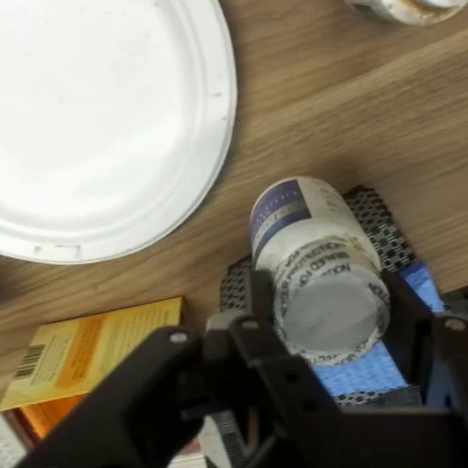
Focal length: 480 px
The real width of the white bottle is roughly 1.5 inches.
The white bottle has a depth from the camera of 6.6 inches.
